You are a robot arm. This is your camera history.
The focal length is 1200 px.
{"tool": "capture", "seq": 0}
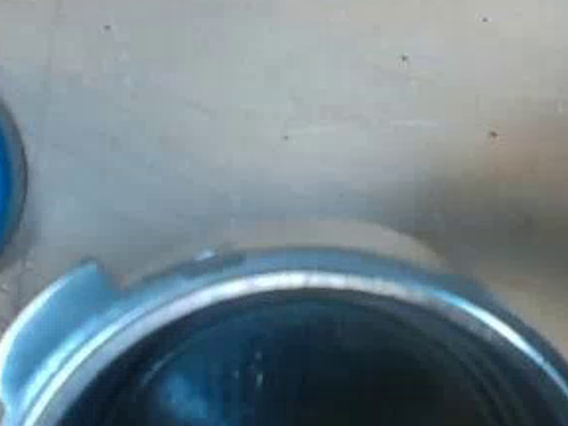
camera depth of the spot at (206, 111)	26cm
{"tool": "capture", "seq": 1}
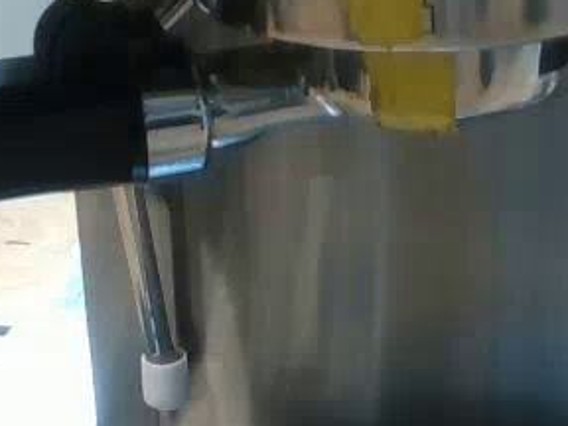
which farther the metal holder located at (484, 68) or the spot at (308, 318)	the spot at (308, 318)
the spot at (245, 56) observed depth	27cm
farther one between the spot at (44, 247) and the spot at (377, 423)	the spot at (44, 247)
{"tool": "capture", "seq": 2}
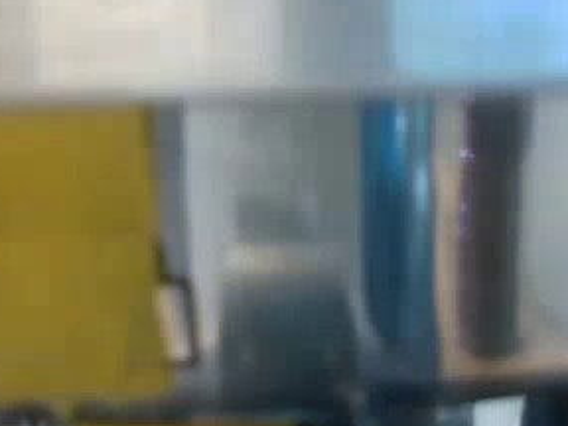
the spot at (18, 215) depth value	6cm
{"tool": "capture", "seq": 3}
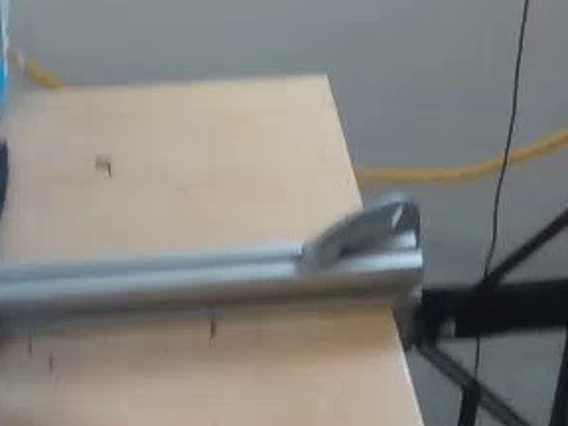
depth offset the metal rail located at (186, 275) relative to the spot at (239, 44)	-81cm
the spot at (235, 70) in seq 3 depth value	145cm
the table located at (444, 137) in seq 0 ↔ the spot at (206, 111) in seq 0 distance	5cm
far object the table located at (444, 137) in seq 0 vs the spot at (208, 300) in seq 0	the table located at (444, 137) in seq 0
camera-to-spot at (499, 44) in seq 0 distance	24cm
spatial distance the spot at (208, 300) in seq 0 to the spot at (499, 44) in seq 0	15cm
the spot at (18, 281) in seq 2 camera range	6cm
